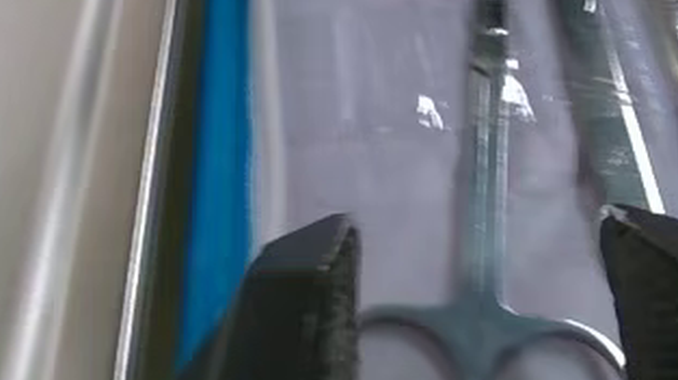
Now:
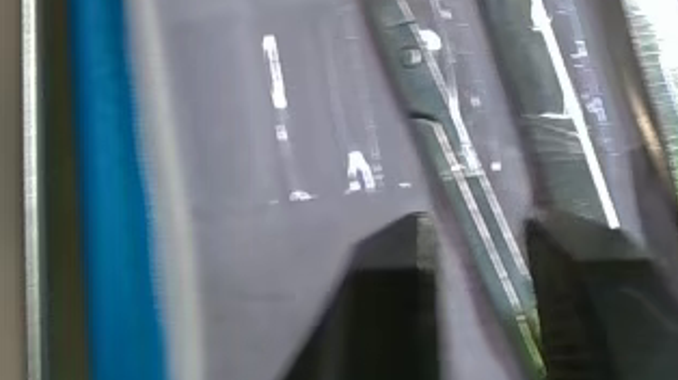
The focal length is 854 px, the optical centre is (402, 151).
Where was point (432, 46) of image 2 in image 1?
[503, 34]
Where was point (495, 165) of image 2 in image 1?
[547, 113]
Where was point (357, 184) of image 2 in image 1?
[425, 121]
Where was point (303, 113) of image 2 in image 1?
[386, 73]
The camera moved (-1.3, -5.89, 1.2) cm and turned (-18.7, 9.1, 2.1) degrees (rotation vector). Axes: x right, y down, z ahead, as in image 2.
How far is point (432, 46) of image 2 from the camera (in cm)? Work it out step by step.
In image 1: (503, 34)
Lens distortion: small
With the camera's turn undone = (503, 34) rotated by (18.7, -9.1, -2.1) degrees = (359, -275)
Parallax in y = -275 − 46 = -321 px
Pixels from centre = -275 − 151 = -426 px
Depth = (focal length × move down − pixels from centre × move ahead) ÷ parallax = (854 × (-5.89) − (-426) × 1.2) ÷ (-321) = (-5030.06 − (-511.2)) ÷ (-321) = -4518.86 ÷ (-321) = 14.1 cm
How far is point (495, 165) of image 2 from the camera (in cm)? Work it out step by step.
In image 1: (547, 113)
Lens distortion: small
With the camera's turn undone = (547, 113) rotated by (18.7, -9.1, -2.1) degrees = (407, -182)
Parallax in y = -182 − 165 = -347 px
Pixels from centre = -182 − 151 = -333 px
Depth = (focal length × move down − pixels from centre × move ahead) ÷ parallax = (854 × (-5.89) − (-333) × 1.2) ÷ (-347) = (-5030.06 − (-399.6)) ÷ (-347) = -4630.46 ÷ (-347) = 13.3 cm
